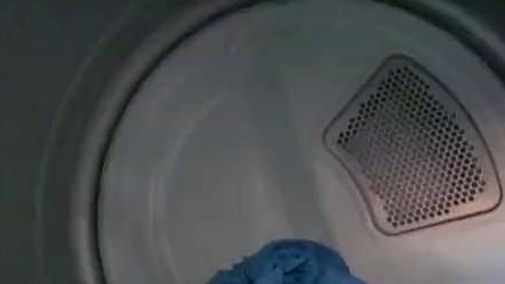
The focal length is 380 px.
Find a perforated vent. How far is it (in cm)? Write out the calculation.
Position in the image: (415, 148)
Edge pixels: (366, 83), (454, 219)
Apparent span = sqrt((454 - 366)**2 + (219 - 83)**2) = 162 px
Actual span ~ 21.3 cm
Depth = focal length * actual span / apparent span = 380 * 21.3 / 162 = 50.0 cm
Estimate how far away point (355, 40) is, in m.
0.483
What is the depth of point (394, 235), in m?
0.500
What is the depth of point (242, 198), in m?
0.537
